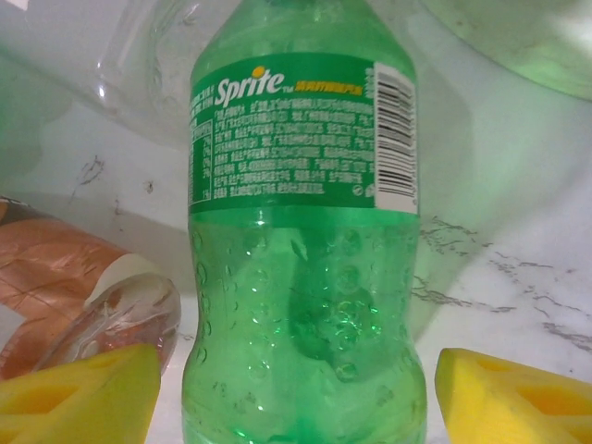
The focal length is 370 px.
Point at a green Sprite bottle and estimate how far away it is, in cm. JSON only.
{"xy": [301, 277], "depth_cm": 7.3}
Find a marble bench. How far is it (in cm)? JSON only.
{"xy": [519, 259], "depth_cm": 12.0}
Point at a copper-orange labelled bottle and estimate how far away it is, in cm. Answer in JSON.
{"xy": [56, 277], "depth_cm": 8.7}
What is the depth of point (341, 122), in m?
0.07
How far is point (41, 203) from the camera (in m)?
0.15
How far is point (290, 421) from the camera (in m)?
0.07
